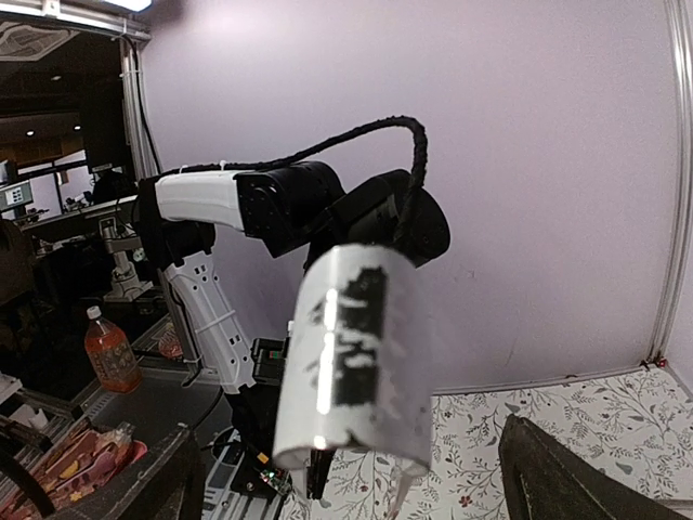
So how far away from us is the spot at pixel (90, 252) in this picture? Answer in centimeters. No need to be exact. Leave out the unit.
312

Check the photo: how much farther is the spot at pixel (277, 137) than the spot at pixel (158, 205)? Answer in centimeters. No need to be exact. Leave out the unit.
18

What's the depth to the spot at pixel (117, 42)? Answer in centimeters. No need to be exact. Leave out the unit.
53

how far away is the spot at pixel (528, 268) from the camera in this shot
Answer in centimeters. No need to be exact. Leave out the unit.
60

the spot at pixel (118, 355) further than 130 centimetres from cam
no

